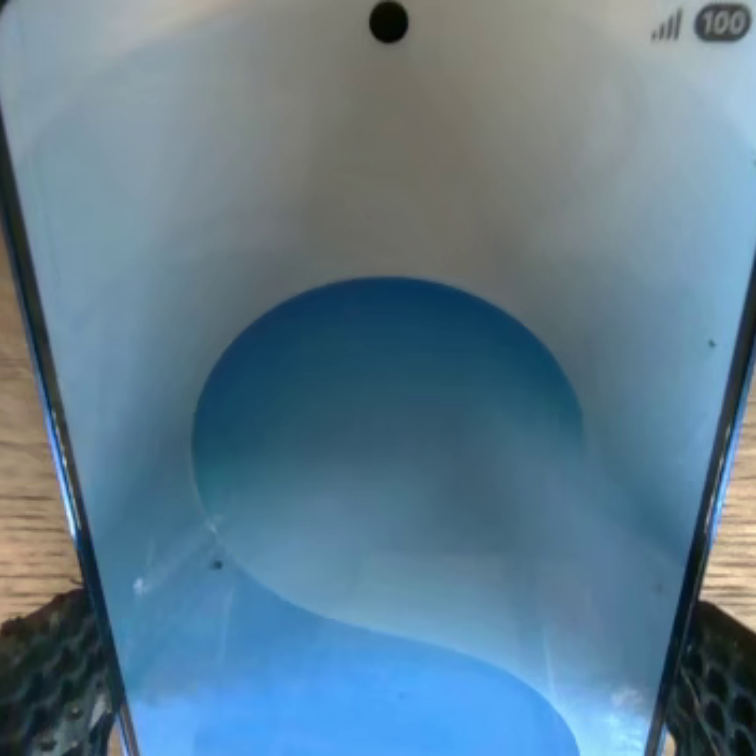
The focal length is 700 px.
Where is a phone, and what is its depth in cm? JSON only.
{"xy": [396, 217], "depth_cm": 6.7}
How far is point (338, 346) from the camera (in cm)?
7.2
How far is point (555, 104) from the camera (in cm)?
6.2
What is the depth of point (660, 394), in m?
0.073
